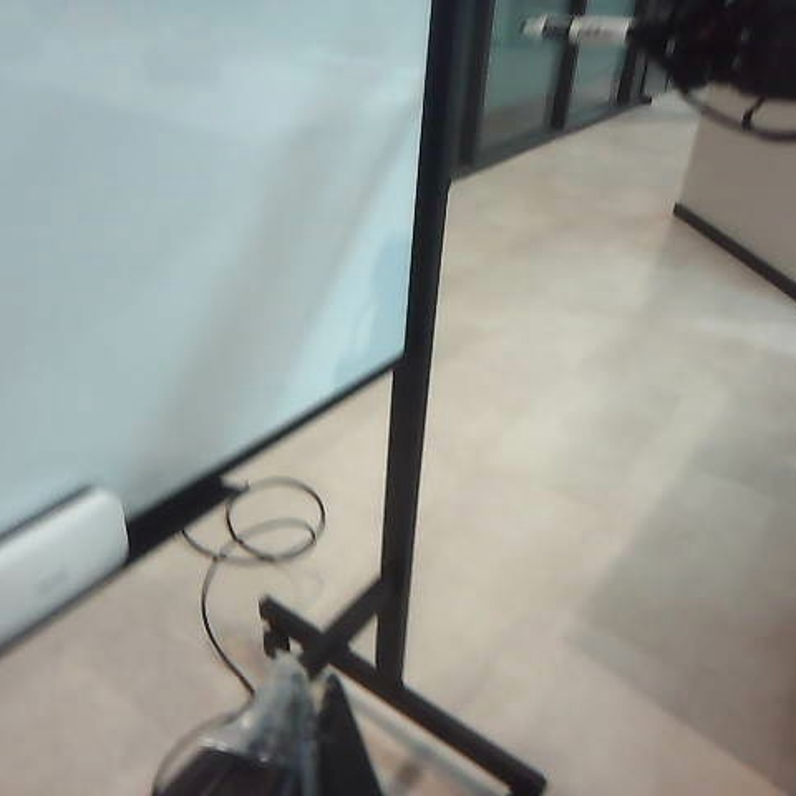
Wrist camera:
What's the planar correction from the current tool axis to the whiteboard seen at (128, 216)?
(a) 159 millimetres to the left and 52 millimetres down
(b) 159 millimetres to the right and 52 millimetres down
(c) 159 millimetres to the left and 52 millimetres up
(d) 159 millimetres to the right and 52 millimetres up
a
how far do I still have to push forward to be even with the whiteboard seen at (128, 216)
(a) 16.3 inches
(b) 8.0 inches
a
